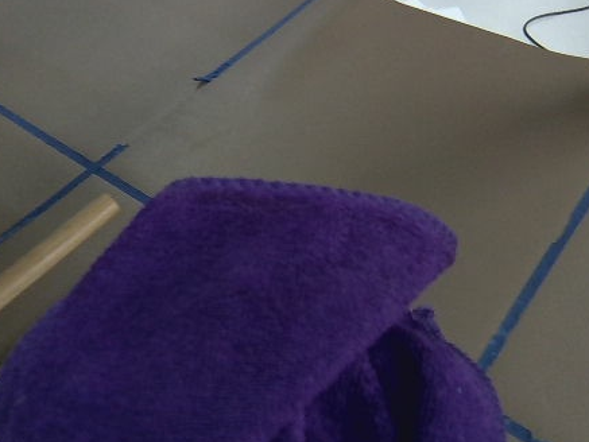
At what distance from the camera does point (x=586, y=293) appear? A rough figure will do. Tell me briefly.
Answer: About 0.48 metres from the camera.
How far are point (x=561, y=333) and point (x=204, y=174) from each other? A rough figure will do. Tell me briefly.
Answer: Close to 0.34 metres.
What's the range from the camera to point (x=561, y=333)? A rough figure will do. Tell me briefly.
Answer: 0.46 metres or so.
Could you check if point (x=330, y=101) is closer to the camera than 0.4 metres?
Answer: No.
